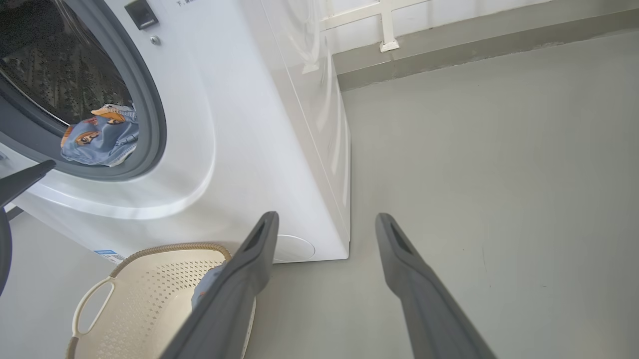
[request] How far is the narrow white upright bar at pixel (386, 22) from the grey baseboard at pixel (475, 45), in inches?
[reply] 12.4 in
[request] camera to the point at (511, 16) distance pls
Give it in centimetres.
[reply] 83.8 cm
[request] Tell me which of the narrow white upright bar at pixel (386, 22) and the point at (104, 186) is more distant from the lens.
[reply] the narrow white upright bar at pixel (386, 22)
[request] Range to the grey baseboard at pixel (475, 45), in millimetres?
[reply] 793 mm
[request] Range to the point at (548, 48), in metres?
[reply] 0.745 m
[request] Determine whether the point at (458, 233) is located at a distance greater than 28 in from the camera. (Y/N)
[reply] N
